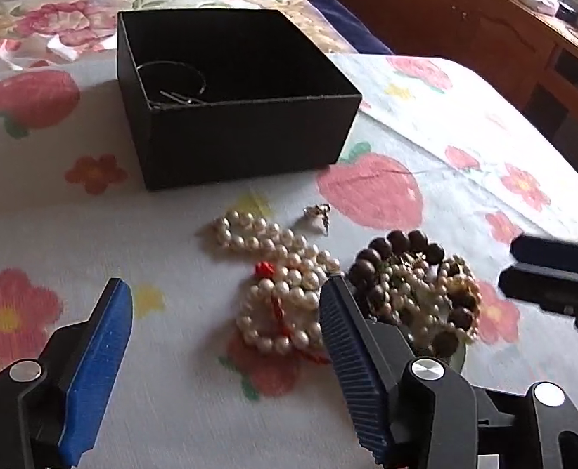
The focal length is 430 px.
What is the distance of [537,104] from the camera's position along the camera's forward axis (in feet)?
4.116

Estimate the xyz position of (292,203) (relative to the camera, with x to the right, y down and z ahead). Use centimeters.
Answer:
(0.2, -1.8, 25.4)

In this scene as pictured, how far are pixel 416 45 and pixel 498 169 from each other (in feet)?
4.711

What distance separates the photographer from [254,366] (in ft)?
0.605

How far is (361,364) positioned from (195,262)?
0.455ft

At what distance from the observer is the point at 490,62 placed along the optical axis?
1296mm

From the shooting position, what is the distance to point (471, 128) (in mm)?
375

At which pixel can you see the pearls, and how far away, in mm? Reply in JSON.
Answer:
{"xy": [285, 284], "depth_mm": 189}

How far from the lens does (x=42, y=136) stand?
0.777ft

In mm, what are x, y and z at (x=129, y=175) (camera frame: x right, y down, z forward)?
(-91, -33, 236)

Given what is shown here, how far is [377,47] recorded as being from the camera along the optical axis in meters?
1.102

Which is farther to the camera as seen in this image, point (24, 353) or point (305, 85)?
point (305, 85)

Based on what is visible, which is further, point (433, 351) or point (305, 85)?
point (305, 85)

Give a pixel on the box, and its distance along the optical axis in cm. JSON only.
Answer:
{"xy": [239, 116], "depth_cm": 21.5}

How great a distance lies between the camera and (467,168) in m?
0.326

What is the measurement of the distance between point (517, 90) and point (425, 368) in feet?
4.789

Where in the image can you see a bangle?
(169, 81)

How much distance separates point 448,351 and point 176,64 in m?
0.266

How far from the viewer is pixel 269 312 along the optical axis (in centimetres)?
19.2

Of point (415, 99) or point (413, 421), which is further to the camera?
point (415, 99)
